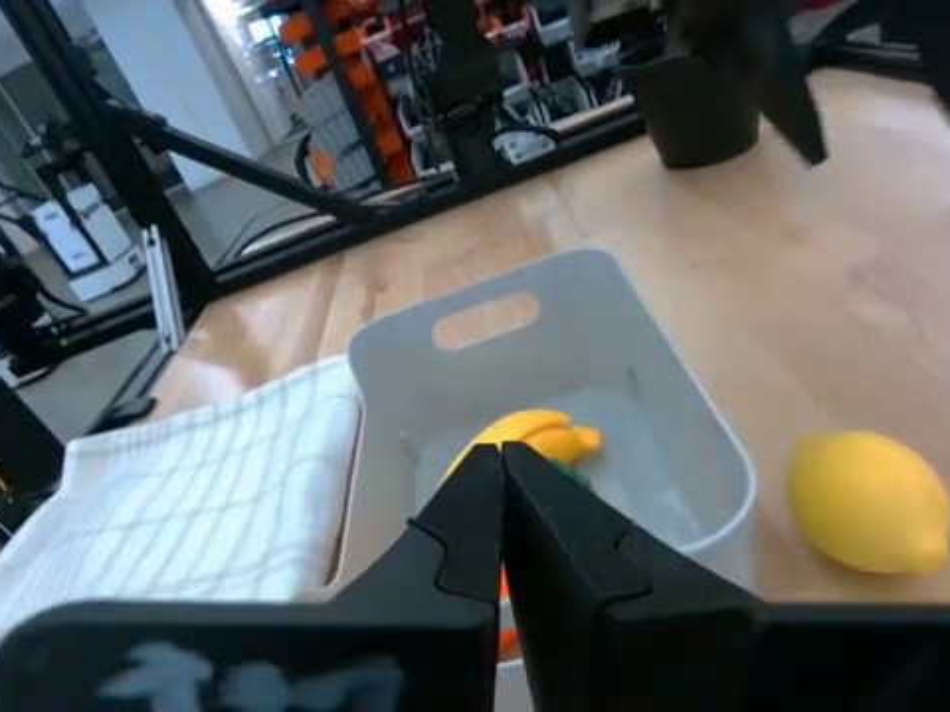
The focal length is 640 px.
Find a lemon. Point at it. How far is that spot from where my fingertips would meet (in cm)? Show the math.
Where the fingertips would meet: at (497, 469), depth ≈ 10.9 cm
Lemon: at (869, 495), depth ≈ 19.7 cm
Ahead = object depth − fingertip depth = 19.7 − 10.9 = 8.8 cm
Right of the fingertips ≈ 12.4 cm
Down from the fingertips ≈ 2.3 cm
Total distance = √(ahead² + right² + down²) = √(8.8² + 12.4² + 2.3²) = 15.4 cm
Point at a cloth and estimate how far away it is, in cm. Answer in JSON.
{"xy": [190, 515], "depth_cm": 36.9}
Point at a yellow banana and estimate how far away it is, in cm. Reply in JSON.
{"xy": [543, 428], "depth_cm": 29.6}
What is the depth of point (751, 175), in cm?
50.8
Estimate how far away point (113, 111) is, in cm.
66.4
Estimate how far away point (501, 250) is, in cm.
56.8
